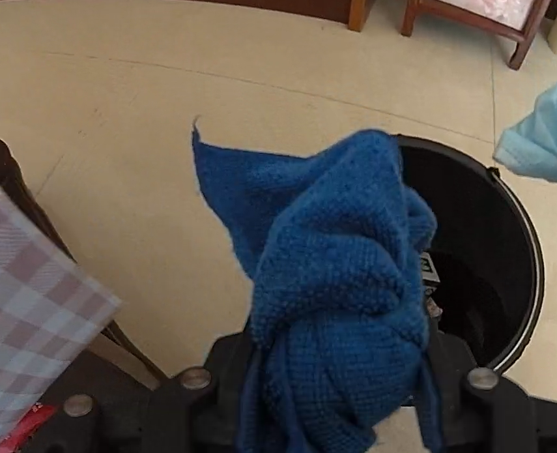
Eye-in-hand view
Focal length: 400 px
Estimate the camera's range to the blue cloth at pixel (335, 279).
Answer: Maybe 3.4 inches.
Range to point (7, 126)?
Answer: The depth is 29.1 inches.
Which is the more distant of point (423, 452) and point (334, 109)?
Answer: Point (334, 109) is farther.
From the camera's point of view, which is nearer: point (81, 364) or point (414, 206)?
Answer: Going with point (414, 206).
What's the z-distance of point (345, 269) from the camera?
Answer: 3.4 inches or so.
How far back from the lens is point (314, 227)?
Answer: About 3.8 inches.
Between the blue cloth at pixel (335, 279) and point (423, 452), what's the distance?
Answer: I'd say 18.5 inches.
